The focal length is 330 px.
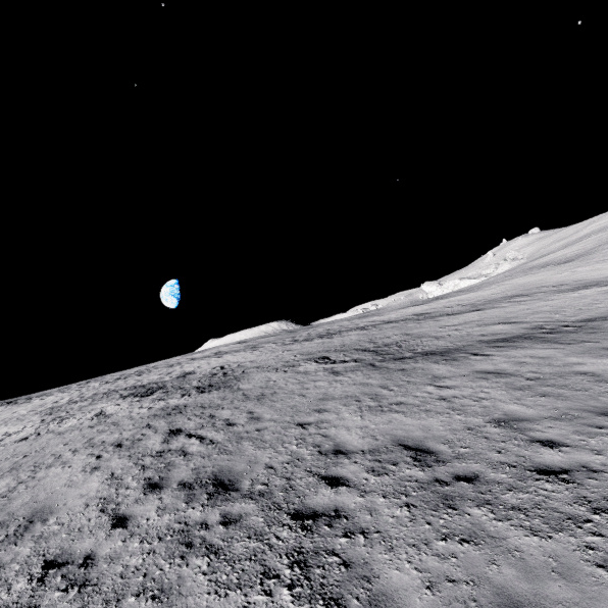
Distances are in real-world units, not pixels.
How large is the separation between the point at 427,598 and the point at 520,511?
2014mm

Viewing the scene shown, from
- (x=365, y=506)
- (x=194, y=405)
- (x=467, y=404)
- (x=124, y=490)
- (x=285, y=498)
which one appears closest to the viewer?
(x=365, y=506)

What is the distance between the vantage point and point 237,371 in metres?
22.0

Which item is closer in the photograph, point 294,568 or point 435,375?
point 294,568

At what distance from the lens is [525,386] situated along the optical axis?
362 inches

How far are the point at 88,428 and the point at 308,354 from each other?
43.1 feet

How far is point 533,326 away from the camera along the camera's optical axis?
16846 millimetres

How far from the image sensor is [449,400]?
9180 mm

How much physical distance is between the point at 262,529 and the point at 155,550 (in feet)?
5.65

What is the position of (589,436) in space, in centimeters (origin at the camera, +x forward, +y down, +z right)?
(613, 256, 547)

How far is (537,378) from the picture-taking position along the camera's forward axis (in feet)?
31.5

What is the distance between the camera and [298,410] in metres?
10.8

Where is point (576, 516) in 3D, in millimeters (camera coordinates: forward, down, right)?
(4269, 2868, 3662)

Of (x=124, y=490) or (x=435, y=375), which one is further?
(x=435, y=375)

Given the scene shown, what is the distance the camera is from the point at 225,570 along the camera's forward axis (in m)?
4.44

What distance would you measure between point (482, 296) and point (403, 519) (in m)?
36.3

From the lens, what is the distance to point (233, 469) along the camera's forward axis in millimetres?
7410

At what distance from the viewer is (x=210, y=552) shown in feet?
15.9

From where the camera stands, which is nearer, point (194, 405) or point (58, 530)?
point (58, 530)

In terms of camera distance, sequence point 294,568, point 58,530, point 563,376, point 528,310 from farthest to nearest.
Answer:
1. point 528,310
2. point 563,376
3. point 58,530
4. point 294,568

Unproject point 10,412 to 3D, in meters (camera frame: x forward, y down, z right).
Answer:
(36.62, 12.27, -32.66)

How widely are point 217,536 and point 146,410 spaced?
12.2 metres

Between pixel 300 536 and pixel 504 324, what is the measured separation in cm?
1838
